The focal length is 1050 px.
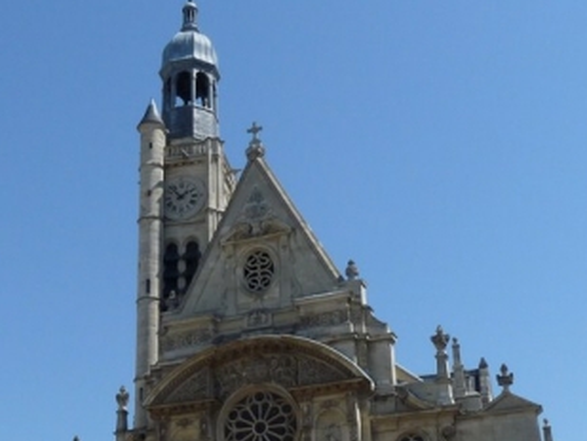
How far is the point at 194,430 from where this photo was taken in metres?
35.7

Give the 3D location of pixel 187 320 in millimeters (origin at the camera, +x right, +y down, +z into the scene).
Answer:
(-3895, 3655, 38163)

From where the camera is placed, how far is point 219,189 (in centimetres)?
4753

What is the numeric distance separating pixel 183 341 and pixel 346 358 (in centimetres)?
669

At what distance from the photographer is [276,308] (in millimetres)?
37451

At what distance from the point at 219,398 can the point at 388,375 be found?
5820mm

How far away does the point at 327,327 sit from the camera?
119ft

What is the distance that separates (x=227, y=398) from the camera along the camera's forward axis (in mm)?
35852

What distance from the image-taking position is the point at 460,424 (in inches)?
1334

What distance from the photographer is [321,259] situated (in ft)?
124

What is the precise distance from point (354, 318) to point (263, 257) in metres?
4.53

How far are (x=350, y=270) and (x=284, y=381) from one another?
15.4 ft

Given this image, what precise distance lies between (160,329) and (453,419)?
41.4ft

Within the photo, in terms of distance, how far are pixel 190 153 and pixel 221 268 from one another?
1065 cm

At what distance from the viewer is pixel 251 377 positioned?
118 feet

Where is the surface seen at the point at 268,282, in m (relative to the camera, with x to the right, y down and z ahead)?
(-0.91, 2.26, 38.23)

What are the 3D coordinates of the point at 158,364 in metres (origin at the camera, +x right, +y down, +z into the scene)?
(-4.92, 5.25, 37.87)

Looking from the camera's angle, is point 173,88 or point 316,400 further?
point 173,88

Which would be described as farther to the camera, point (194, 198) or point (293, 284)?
point (194, 198)

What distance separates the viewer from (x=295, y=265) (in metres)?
38.0
